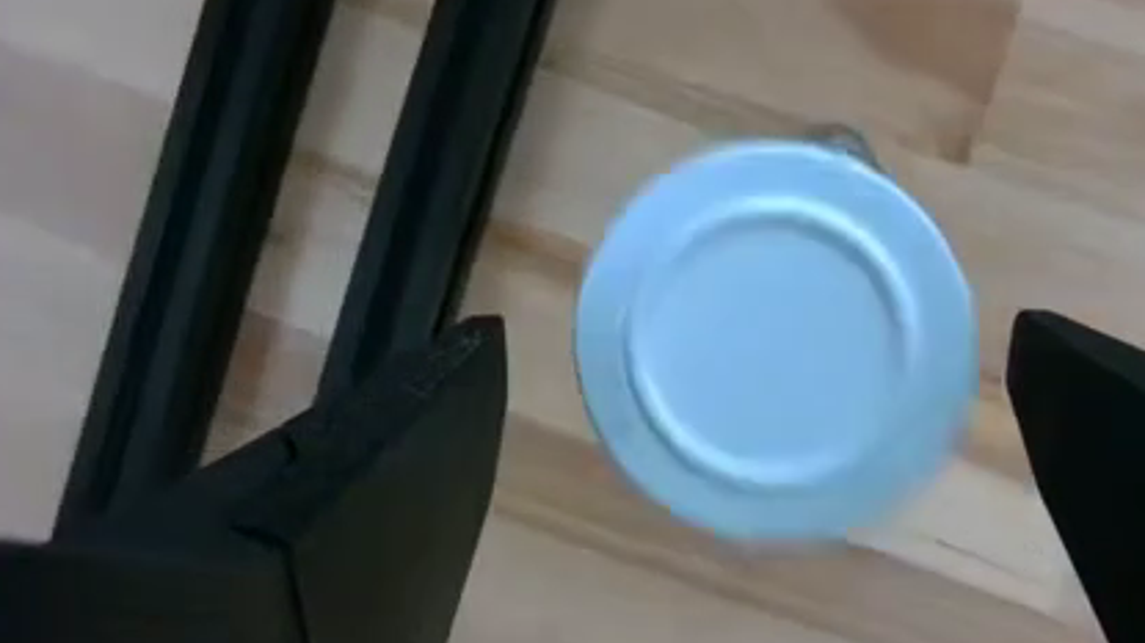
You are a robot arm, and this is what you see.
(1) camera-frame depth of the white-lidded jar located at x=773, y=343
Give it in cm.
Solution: The camera is separated from the white-lidded jar located at x=773, y=343 by 9.7 centimeters.
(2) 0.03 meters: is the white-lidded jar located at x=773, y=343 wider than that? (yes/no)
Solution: Yes.
